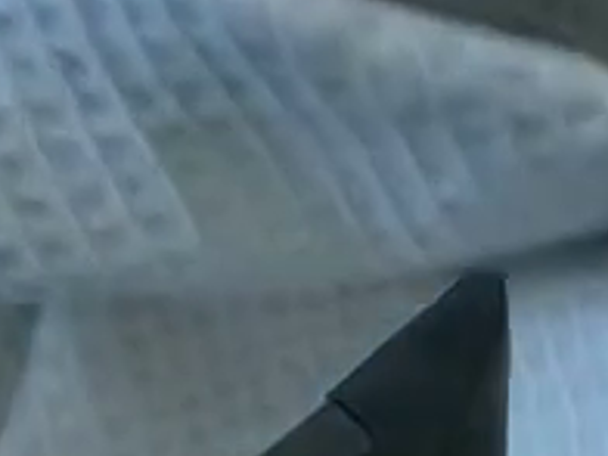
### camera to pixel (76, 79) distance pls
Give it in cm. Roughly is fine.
Estimated at 15 centimetres.

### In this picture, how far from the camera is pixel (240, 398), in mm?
Somewhere near 189 millimetres.

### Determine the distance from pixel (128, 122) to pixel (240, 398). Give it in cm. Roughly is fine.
Estimated: 6 centimetres.

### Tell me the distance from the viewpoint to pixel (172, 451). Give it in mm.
Around 190 millimetres.

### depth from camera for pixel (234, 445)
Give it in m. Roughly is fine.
Close to 0.19 metres.

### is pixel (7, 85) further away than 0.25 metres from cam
No

